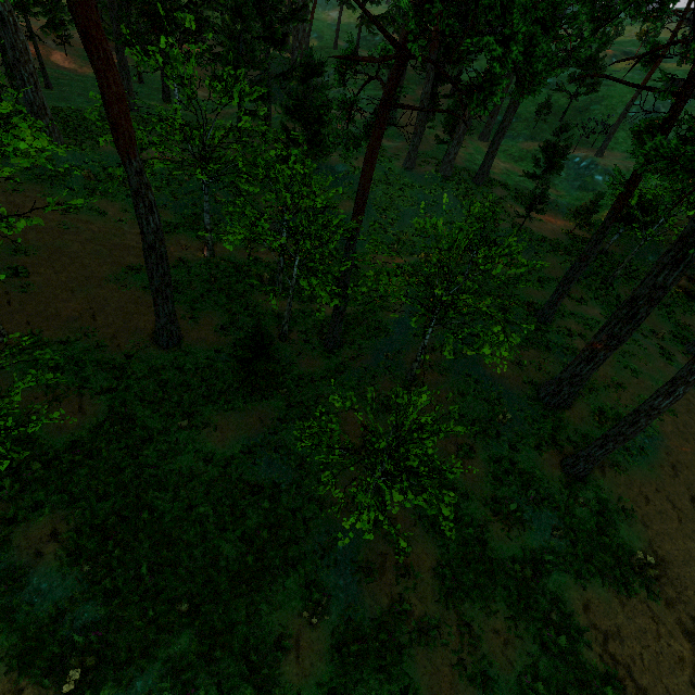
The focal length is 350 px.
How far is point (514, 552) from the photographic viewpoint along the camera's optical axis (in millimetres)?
10938

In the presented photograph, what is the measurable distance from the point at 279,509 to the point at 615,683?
994 centimetres

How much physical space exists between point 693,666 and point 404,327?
15.1 m

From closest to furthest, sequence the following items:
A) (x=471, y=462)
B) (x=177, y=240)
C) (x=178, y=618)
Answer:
(x=178, y=618), (x=471, y=462), (x=177, y=240)

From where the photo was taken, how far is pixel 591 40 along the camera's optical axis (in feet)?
30.3

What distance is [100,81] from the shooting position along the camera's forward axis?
8648 mm

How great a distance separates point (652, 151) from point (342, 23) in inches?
3160

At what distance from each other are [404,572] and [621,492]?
29.7ft

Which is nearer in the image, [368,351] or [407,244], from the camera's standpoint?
[368,351]

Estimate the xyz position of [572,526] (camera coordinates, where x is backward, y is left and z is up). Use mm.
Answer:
(-11594, -7518, -5960)

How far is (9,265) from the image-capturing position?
50.3 feet

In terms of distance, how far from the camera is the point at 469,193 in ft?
93.1

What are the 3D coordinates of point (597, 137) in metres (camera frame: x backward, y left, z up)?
(-42.66, -30.73, 25.79)

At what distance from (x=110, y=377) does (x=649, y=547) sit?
19.9 meters

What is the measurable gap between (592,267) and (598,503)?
675 inches

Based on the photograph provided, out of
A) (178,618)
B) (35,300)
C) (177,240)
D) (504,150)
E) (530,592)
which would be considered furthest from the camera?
(504,150)

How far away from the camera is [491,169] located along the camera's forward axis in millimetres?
35219

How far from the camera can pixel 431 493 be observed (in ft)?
27.0

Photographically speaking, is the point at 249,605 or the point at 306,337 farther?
the point at 306,337

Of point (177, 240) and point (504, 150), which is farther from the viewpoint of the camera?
point (504, 150)

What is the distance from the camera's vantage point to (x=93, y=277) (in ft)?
53.9

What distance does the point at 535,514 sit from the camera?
11.9 meters

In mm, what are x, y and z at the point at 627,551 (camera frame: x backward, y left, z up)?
(-11344, -9128, -6647)
